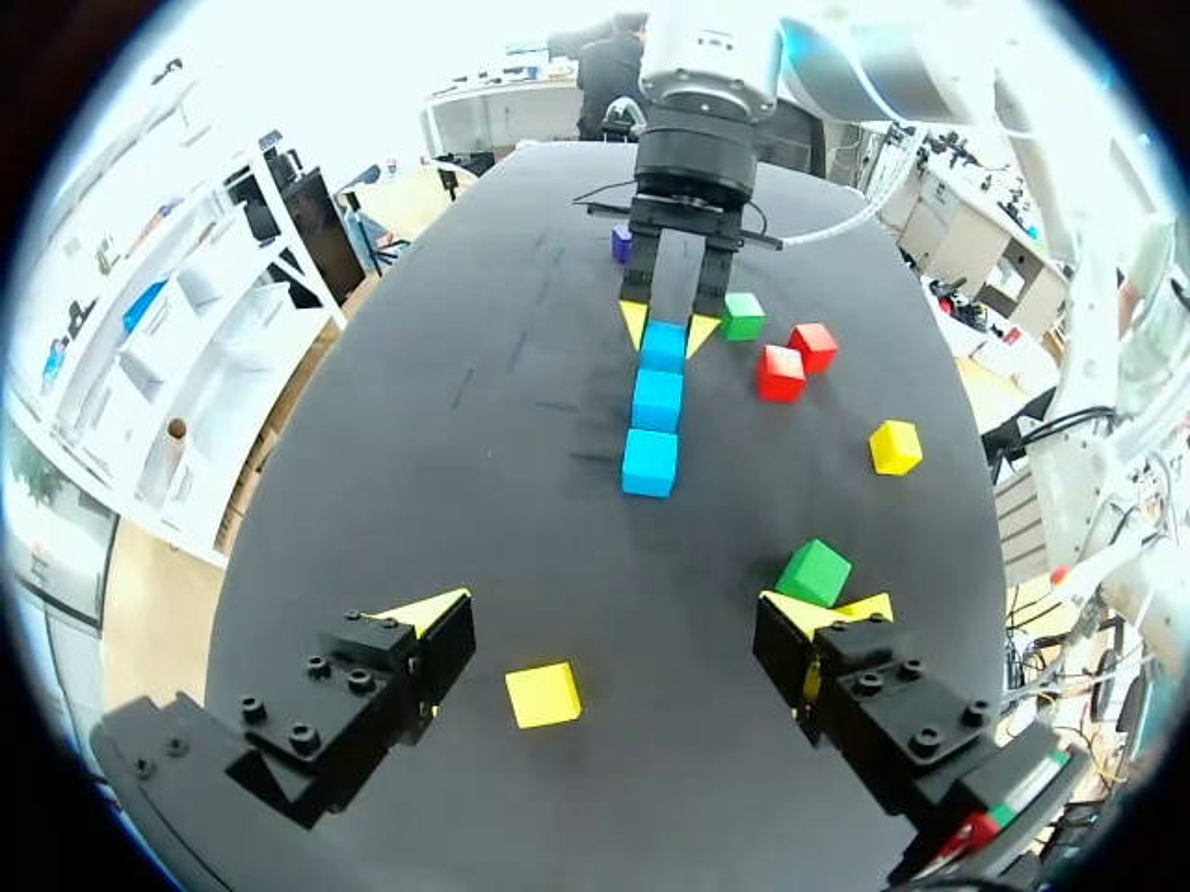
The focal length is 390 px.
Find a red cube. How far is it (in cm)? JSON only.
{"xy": [783, 380], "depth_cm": 26.2}
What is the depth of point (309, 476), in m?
0.251
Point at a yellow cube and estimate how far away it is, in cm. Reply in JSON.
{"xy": [543, 695], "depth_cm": 16.4}
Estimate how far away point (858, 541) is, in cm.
22.9
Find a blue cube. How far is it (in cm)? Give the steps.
Pixel: (651, 454)
Opposite edges: (645, 496), (653, 431)
Size in the image = √((653 − 645)² + (496 − 431)²) = 65 px
Real size ≈ 3.9 cm
Distance from the camera = focal length × real size / size in the image = 390 × 3.9 / 65 = 23.4 cm
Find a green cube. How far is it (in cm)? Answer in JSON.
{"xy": [740, 307], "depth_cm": 29.2}
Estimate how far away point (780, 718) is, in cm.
17.8
